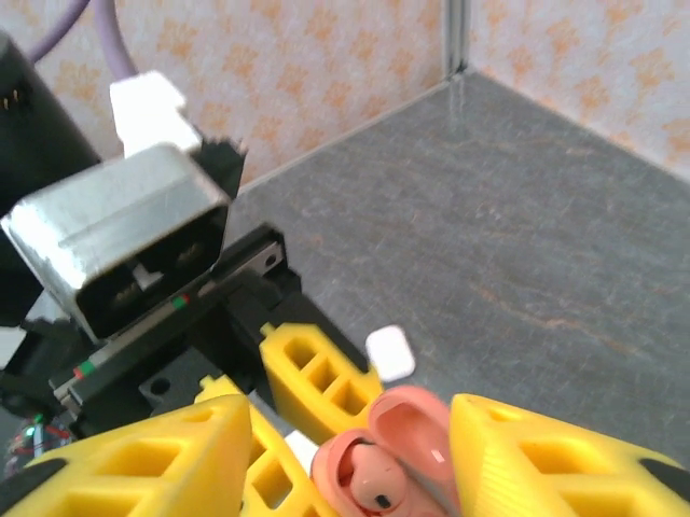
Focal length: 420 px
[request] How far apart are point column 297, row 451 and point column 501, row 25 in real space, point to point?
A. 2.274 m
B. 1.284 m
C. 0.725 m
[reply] C
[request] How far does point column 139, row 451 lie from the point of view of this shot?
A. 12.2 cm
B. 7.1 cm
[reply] B
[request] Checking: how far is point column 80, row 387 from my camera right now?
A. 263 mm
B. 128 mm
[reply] B
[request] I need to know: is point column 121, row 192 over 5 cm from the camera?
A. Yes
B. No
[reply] A
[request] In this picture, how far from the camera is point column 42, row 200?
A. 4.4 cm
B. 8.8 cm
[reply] B
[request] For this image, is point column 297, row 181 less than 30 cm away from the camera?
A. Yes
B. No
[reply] B
